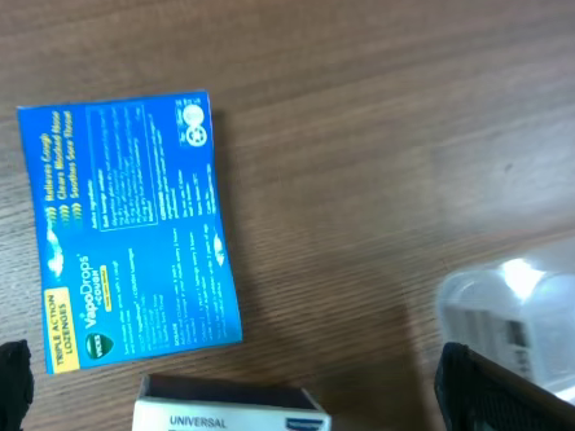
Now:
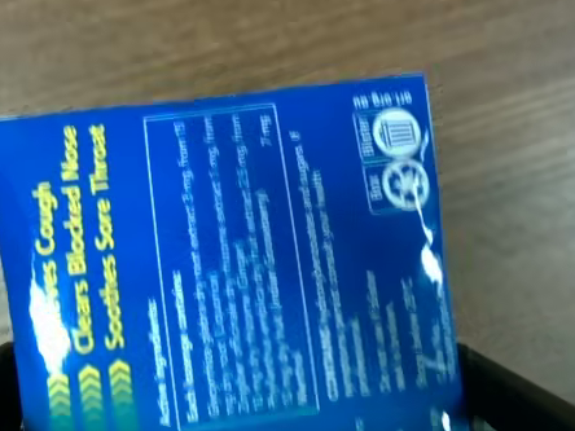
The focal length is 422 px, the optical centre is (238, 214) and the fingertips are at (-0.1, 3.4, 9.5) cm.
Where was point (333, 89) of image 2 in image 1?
[167, 97]
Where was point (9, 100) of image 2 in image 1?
[21, 98]
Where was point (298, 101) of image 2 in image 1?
[153, 102]
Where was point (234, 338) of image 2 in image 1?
[123, 195]
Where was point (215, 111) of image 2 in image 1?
[117, 106]
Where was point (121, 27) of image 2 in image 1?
[78, 65]
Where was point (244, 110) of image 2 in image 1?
[129, 105]
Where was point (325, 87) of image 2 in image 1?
[164, 96]
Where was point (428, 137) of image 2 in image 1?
[207, 117]
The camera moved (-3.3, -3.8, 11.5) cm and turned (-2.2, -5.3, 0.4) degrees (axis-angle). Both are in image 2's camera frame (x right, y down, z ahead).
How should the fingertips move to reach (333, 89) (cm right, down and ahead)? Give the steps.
In image 1: (167, 97)
Lens distortion: small
With the camera's turn undone = (167, 97) rotated by (2.2, 5.3, -0.4) degrees = (205, 81)
Parallax in x = 205 - 333 = -128 px
Pixels from centre = 205 - 238 = -33 px
Depth = (focal length * move right - pixels from centre * move ahead) / parallax = (422 * (-3.3) - (-33) * 11.5) / (-128) = (-1392.6 - (-379.5)) / (-128) = -1013.1 / (-128) = 7.9 cm
Right of the camera = (x - centre x) * depth / focal length = (333 - 238) * 7.9 / 422 = 1.8 cm
Down from the camera = (y - centre y) * depth / focal length = (89 - 214) * 7.9 / 422 = -2.3 cm
Offset = (right, down, depth) - fingertips = (1.8, -2.3, 7.9) - (-0.1, 3.4, 9.5) = (1.9, -5.7, -1.6) cm
Between the fingers? no
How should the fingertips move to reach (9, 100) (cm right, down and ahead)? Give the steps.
In image 1: (21, 98)
Lens distortion: small
With the camera's turn undone = (21, 98) rotated by (2.2, 5.3, -0.4) degrees = (65, 87)
Parallax in x = 65 - 9 = 56 px
Pixels from centre = 65 - 238 = -173 px
Depth = (focal length * move right - pixels from centre * move ahead) / parallax = (422 * (-3.3) - (-173) * 11.5) / 56 = (-1392.6 - (-1989.5)) / 56 = 596.9 / 56 = 10.7 cm
Right of the camera = (x - centre x) * depth / focal length = (9 - 238) * 10.7 / 422 = -5.8 cm
Down from the camera = (y - centre y) * depth / focal length = (100 - 214) * 10.7 / 422 = -2.9 cm
Offset = (right, down, depth) - fingertips = (-5.8, -2.9, 10.7) - (-0.1, 3.4, 9.5) = (-5.7, -6.3, 1.2) cm
Between the fingers? no
